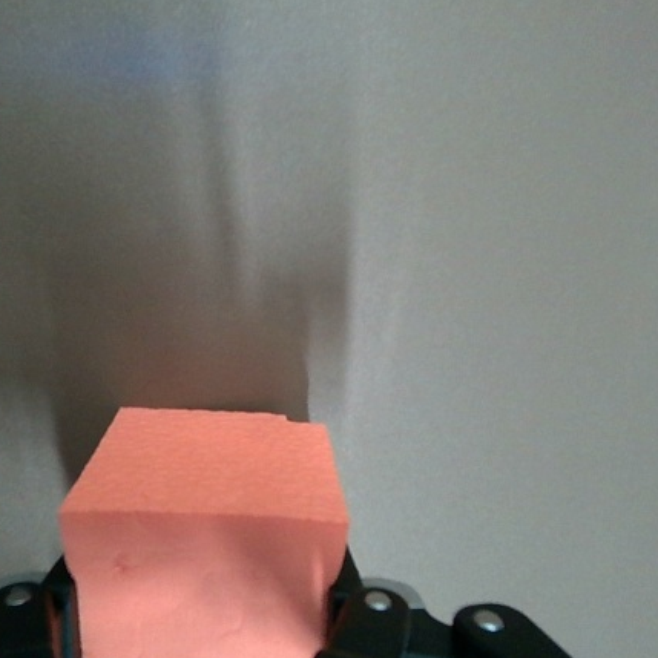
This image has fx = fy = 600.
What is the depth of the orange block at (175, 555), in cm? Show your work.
Real span ≈ 5.5 cm
Endpoints: (66, 555), (342, 555)
Span in pixels = 342 - 66 = 276 px
Distance = focal length * real span / span in pixels = 600 * 5.5 / 276 = 12.0 cm
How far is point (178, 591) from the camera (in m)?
0.119
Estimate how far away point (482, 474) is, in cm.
19.6
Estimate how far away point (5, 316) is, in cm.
15.9
